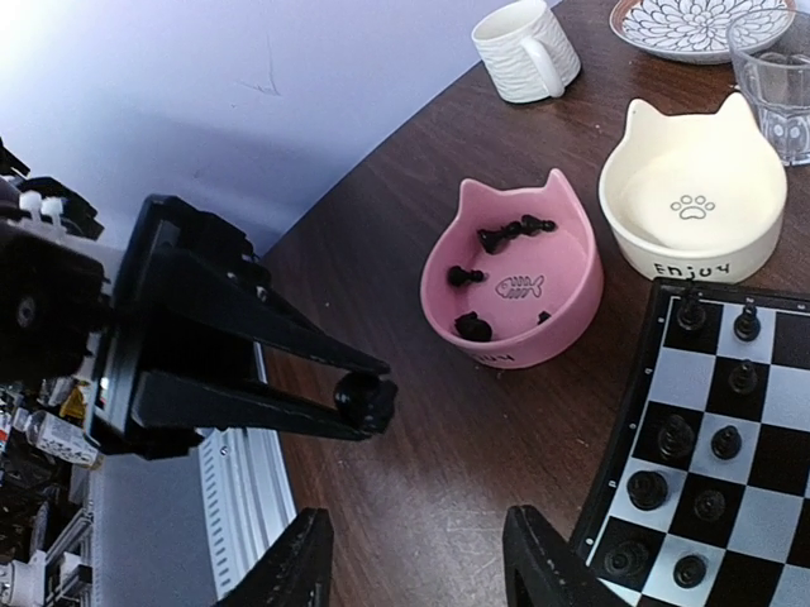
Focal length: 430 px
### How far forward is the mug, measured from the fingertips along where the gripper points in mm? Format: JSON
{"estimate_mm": 360}

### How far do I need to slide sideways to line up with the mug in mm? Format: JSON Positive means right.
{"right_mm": 106}

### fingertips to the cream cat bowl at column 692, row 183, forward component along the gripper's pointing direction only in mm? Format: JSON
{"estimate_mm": 199}

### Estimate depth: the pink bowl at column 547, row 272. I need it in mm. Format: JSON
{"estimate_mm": 290}

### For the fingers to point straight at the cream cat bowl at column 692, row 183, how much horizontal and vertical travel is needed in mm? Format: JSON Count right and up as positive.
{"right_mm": 195, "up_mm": 62}

